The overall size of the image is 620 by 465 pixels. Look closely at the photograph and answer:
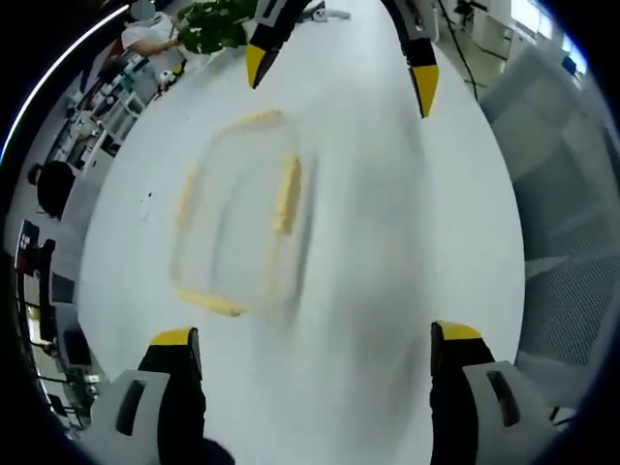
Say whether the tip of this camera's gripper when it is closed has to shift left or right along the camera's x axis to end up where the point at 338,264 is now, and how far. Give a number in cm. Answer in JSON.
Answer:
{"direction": "right", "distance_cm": 2.4}

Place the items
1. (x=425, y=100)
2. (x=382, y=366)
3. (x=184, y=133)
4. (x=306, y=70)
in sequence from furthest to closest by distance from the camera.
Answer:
1. (x=184, y=133)
2. (x=306, y=70)
3. (x=382, y=366)
4. (x=425, y=100)

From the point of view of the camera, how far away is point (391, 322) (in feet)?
0.530

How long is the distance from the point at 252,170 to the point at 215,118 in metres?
0.193

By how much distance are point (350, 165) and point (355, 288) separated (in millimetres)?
131

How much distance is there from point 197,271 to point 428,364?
0.274m

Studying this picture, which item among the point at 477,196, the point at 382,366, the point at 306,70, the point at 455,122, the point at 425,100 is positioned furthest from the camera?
the point at 306,70

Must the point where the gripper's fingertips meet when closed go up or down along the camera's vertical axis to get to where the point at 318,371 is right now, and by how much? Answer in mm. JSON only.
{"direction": "down", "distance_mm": 78}

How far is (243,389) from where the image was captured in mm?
166

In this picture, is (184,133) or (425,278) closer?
(425,278)

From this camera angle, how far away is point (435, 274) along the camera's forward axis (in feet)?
0.538

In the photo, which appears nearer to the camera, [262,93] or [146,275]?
[146,275]

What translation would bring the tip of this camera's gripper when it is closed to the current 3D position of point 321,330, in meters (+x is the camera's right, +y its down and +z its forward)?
(0.008, 0.038, 0.049)

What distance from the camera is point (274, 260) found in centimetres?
20.2

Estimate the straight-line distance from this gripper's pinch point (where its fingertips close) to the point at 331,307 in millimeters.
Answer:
58

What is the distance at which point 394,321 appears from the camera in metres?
0.161

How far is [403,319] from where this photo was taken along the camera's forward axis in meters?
0.160

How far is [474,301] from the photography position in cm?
14.5

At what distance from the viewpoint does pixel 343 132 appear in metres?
0.235

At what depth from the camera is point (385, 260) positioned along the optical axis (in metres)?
0.180

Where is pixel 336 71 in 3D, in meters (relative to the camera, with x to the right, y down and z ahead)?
(0.039, -0.295, 0.287)

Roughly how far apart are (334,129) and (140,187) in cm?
42.6

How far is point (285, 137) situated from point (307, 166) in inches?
2.55

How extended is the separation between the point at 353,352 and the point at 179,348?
146 mm

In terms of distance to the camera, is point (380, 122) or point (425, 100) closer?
point (425, 100)

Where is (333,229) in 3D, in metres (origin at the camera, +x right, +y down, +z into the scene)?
(0.018, -0.004, 0.199)

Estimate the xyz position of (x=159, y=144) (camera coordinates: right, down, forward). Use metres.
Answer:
(-0.386, -0.220, 0.365)
